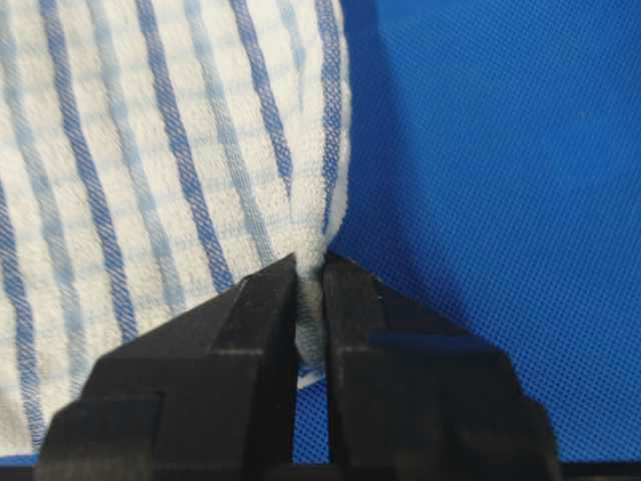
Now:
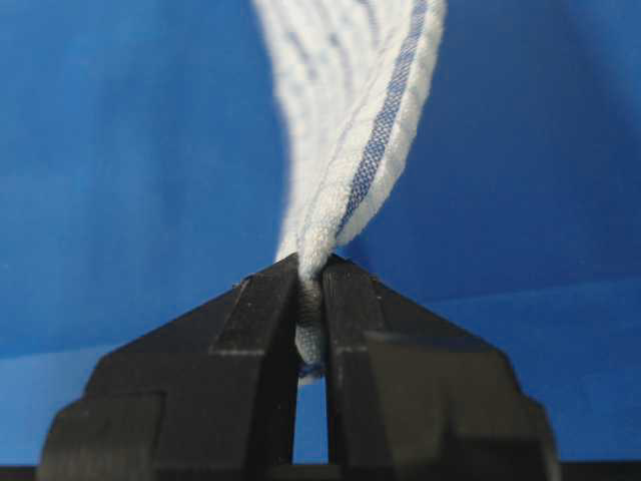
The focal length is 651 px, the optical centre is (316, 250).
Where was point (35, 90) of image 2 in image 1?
out of view
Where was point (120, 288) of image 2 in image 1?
out of view
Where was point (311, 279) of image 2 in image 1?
moved
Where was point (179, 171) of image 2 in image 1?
out of view
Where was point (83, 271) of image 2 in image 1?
out of view
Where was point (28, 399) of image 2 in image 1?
out of view
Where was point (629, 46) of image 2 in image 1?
out of view
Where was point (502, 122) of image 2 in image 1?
out of view
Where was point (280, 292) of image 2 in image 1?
on the gripper
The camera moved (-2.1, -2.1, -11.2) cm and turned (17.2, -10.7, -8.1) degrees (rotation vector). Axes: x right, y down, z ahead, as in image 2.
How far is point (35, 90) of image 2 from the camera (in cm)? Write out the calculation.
Same point in image 1: out of view, so can't triangulate
Depth by eye ≈ 43.2 cm
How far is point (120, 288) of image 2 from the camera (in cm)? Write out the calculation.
Same point in image 1: out of view, so can't triangulate
Depth by eye ≈ 33.8 cm
